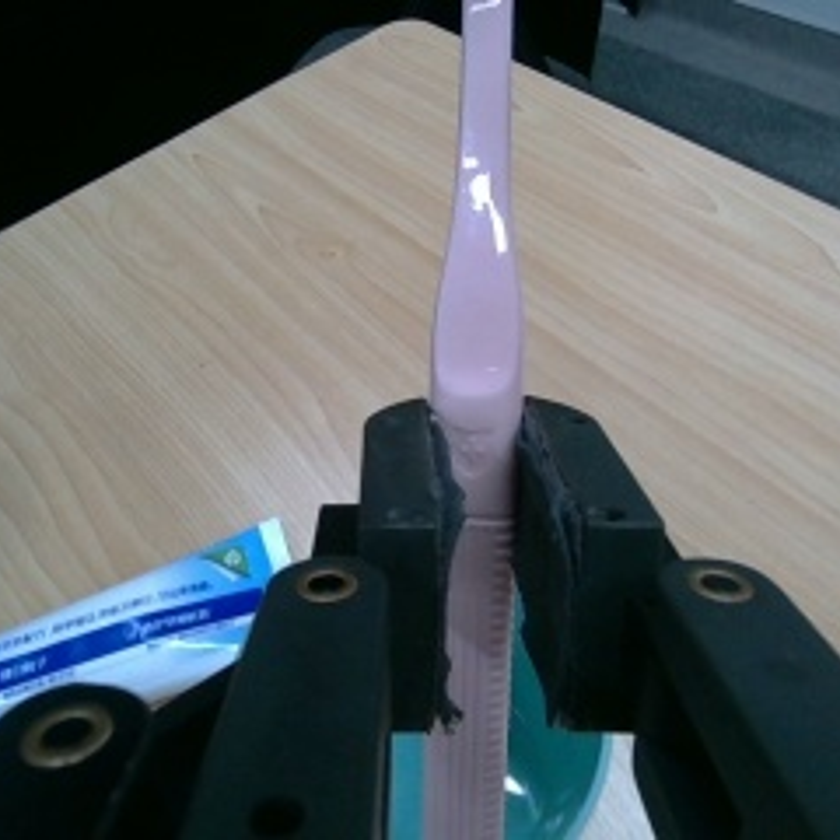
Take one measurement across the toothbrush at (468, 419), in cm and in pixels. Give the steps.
Real size: about 1.1 cm
Edge pixels: (434, 419), (518, 420)
Apparent size = sqrt((518 - 434)^2 + (420 - 419)^2) = 84 px
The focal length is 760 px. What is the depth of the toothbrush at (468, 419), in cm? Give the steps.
Distance from the camera = focal length * real size / apparent size = 760 * 1.1 / 84 = 10.0 cm
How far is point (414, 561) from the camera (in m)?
0.08
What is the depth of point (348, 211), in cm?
42.3
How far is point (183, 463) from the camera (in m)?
0.34
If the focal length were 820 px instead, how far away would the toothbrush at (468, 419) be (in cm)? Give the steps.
Distance from the camera = focal length * real size / apparent size = 820 * 1.1 / 84 = 10.7 cm
